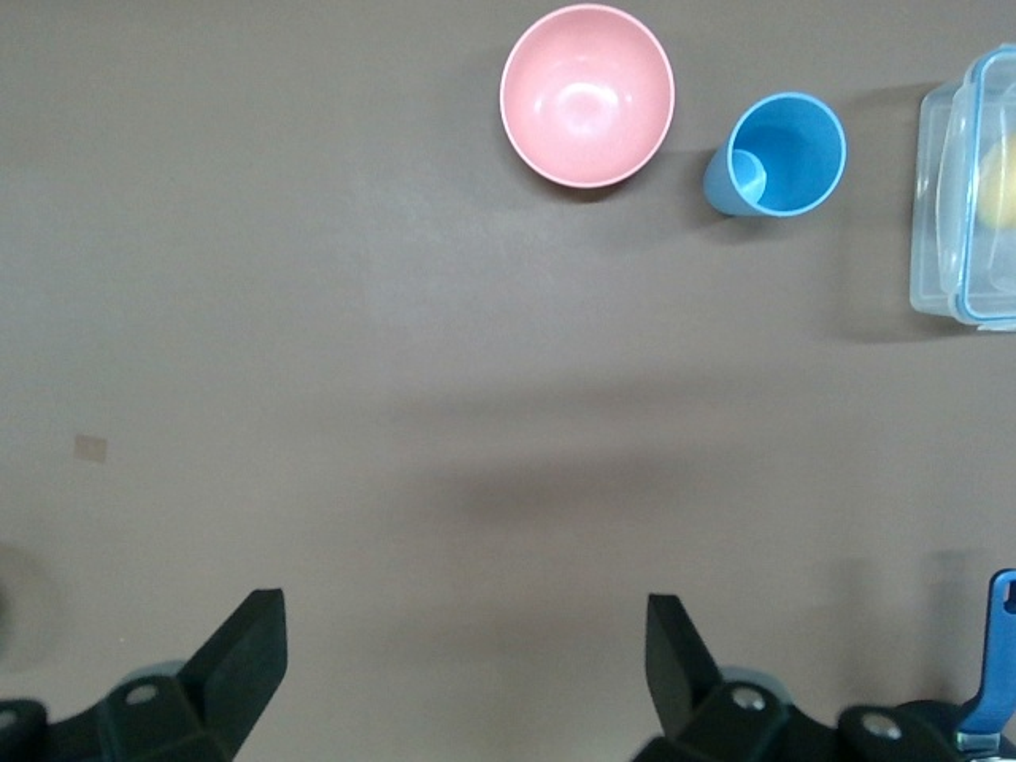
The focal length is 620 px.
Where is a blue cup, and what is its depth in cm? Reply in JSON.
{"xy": [781, 159], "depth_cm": 49.7}
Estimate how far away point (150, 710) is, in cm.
10.1
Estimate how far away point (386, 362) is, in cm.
55.7
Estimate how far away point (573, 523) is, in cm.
57.6
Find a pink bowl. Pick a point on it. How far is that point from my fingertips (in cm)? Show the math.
Where the fingertips would meet: at (471, 607), depth ~ 16.4 cm
Pink bowl: at (588, 80), depth ~ 50.7 cm
Ahead = object depth - fingertip depth = 50.7 - 16.4 = 34.3 cm
Right of the fingertips ~ 7.4 cm
Down from the fingertips ~ -31.1 cm
Straight-line distance = sqrt(ahead**2 + right**2 + down**2) = sqrt(34.3**2 + 7.4**2 + (-31.1)**2) = 46.9 cm
